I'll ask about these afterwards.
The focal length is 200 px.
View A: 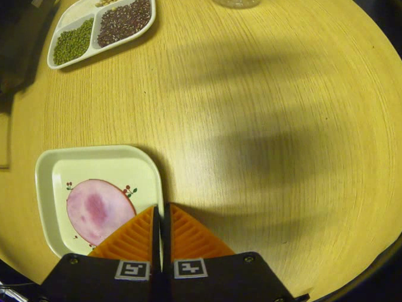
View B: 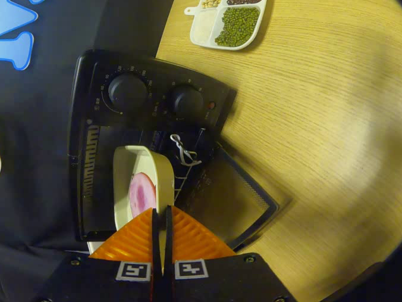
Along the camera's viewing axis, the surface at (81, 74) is 12.1 cm out.
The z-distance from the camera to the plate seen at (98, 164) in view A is 15.4 cm.
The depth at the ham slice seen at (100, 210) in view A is 14.9 cm.
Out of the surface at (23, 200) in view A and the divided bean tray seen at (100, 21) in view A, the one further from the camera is the surface at (23, 200) in view A.
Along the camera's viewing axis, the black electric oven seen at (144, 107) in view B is 17.3 cm out.
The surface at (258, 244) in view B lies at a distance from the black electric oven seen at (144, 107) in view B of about 22.9 cm.
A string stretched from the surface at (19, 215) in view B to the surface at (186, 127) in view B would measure 72.5 cm.
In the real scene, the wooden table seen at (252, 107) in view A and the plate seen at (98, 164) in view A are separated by 14.4 cm, point to point.
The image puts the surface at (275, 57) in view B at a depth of 18.4 cm.
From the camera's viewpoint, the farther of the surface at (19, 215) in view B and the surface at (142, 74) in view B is the surface at (19, 215) in view B.
